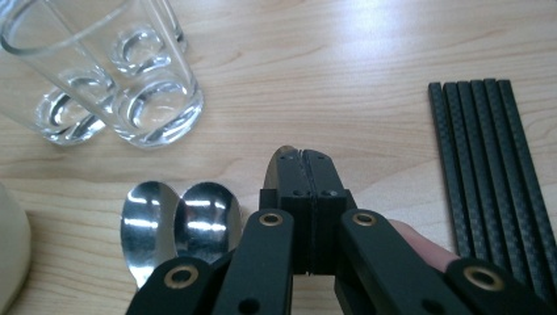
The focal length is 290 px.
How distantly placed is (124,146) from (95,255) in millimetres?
74

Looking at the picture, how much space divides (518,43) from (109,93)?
252mm

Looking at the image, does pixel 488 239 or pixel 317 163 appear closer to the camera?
pixel 317 163

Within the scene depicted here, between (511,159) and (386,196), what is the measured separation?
0.060m

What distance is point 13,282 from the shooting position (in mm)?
146

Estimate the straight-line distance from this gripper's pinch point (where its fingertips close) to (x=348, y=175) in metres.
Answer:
0.051

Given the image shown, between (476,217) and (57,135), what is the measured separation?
0.266 m

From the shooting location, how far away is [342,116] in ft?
0.572

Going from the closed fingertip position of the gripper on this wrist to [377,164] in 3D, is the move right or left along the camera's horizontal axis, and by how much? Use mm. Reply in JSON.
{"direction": "right", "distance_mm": 45}

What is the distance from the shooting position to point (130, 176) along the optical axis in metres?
0.184

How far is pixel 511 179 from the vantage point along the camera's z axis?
0.131 meters

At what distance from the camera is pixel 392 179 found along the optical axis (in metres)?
0.147

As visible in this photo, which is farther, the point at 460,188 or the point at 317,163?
the point at 460,188

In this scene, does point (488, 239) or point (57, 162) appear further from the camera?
point (57, 162)

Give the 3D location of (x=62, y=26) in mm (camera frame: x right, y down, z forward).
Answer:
(-127, -77, 167)

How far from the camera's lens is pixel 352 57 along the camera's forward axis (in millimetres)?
198

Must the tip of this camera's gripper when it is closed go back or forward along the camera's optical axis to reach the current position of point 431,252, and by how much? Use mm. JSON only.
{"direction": "back", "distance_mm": 47}

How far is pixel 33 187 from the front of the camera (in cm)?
19.7

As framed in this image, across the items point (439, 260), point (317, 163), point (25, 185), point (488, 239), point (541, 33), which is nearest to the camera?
point (439, 260)

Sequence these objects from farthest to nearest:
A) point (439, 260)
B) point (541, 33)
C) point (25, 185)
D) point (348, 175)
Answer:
point (25, 185), point (541, 33), point (348, 175), point (439, 260)

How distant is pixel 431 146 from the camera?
15.2 cm

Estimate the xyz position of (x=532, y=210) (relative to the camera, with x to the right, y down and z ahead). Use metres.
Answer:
(0.111, 0.023, 0.123)

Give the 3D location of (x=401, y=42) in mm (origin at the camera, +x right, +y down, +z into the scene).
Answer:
(85, -79, 196)

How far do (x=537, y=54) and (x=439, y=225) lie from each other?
126 millimetres

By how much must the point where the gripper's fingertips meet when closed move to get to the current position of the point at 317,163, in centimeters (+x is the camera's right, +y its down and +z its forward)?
(0.5, -0.4, -1.2)

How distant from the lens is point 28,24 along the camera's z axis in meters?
0.149

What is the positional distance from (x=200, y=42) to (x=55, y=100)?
0.124 meters
